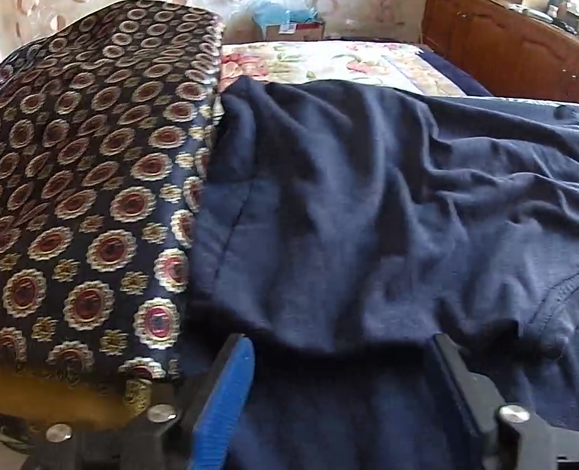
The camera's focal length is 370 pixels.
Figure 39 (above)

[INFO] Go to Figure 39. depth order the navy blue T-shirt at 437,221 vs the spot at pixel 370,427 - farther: the navy blue T-shirt at 437,221
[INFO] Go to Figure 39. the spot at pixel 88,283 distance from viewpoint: 9.9 cm
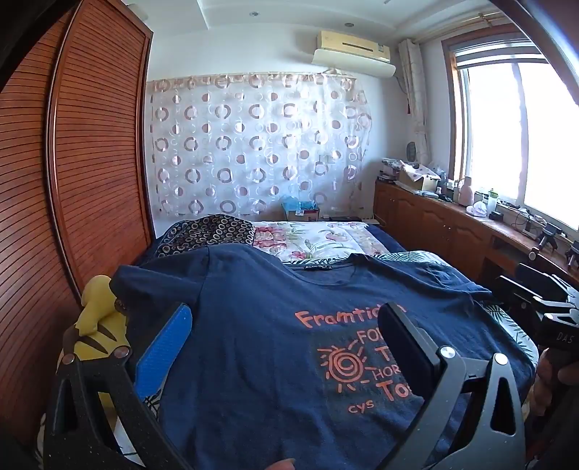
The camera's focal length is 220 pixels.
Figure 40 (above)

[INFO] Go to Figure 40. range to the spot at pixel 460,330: 26.6 cm
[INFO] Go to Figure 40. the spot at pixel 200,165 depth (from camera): 186.7 cm
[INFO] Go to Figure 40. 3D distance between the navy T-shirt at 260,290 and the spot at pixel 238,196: 181.1 cm
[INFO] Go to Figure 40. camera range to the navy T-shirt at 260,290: 33.7 cm
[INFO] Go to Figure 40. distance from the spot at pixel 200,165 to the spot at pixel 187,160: 13.1 cm
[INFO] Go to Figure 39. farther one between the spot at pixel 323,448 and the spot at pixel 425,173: the spot at pixel 425,173
